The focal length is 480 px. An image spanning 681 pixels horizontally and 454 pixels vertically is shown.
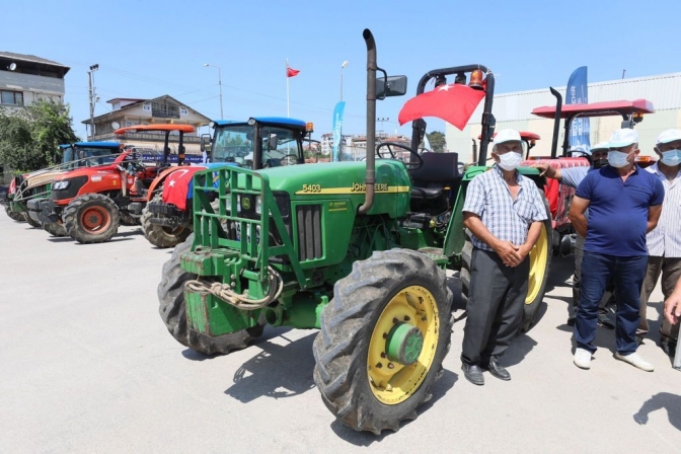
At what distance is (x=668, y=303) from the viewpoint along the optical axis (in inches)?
106

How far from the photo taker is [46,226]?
33.9 feet

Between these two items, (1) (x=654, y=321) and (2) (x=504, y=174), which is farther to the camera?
(1) (x=654, y=321)

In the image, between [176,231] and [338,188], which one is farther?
[176,231]

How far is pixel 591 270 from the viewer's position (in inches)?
147

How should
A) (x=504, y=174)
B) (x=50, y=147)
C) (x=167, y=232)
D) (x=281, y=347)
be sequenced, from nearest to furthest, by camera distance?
(x=504, y=174)
(x=281, y=347)
(x=167, y=232)
(x=50, y=147)

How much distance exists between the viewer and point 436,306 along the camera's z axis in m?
3.12

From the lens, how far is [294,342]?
411 centimetres

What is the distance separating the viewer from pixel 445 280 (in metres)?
3.15

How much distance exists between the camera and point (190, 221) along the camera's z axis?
27.3 ft

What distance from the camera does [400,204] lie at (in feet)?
12.7

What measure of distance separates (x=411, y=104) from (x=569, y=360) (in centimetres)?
263

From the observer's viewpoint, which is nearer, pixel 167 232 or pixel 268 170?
pixel 268 170

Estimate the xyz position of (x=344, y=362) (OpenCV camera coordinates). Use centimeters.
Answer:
(2, 72, 252)

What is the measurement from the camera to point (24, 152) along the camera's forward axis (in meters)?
28.1

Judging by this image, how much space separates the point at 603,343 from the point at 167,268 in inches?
149

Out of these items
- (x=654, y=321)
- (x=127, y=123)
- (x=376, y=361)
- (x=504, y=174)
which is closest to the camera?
(x=376, y=361)

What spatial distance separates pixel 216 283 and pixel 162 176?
21.6 ft

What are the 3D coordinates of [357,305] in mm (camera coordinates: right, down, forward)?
(90, 425, 2572)

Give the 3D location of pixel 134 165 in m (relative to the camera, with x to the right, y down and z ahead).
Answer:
(-4.79, -1.42, 11.04)

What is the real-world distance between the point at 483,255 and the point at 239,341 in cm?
205

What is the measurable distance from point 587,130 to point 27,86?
46.7 m

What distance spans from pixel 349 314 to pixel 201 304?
931 millimetres
